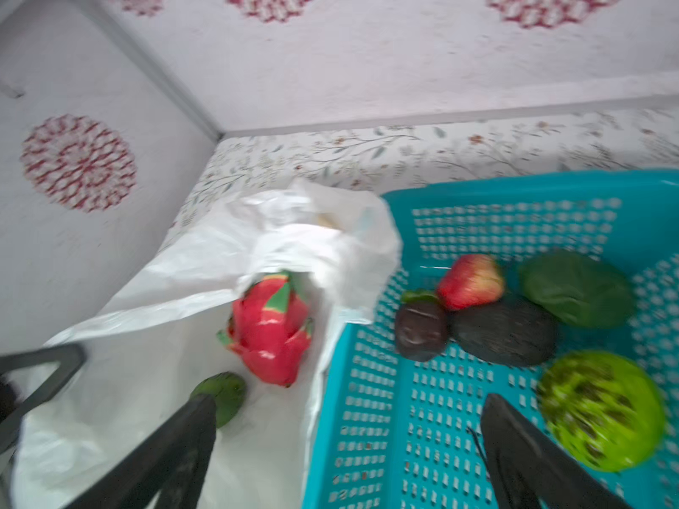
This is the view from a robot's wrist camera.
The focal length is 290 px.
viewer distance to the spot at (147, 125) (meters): 0.659
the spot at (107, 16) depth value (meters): 0.555
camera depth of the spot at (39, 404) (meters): 0.214
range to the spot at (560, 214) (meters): 0.243
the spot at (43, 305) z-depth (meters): 0.562
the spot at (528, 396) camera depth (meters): 0.260
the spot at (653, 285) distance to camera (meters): 0.230
